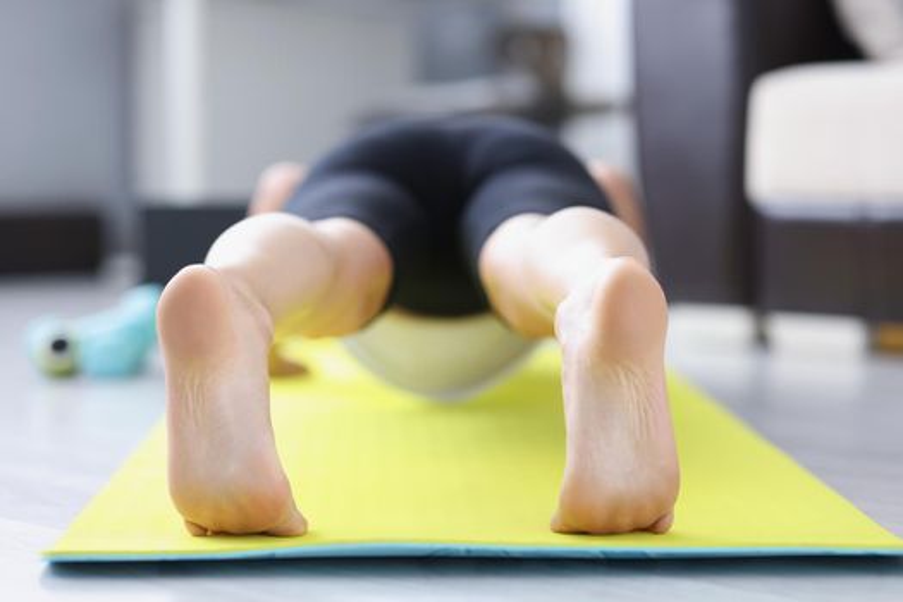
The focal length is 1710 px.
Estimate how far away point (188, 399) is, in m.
1.143
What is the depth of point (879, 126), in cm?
220.6
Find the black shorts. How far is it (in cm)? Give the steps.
Position in the image: (444, 196)
Edges: (286, 210), (592, 179)
Size in pixels = √((592 − 286)² + (210 − 179)²) = 308 px
Physical size ≈ 29.8 cm
Distance from the camera = focal length × physical size ÷ size in pixels = 1710 × 29.8 ÷ 308 = 165.4 cm
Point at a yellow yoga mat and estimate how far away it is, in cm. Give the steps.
Position in the image: (473, 482)
Edges: (116, 475), (900, 544)
Size in pixels = √((900 − 116)² + (544 − 475)²) = 787 px
Physical size ≈ 62.9 cm
Distance from the camera = focal length × physical size ÷ size in pixels = 1710 × 62.9 ÷ 787 = 136.7 cm
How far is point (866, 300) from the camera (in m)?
2.250
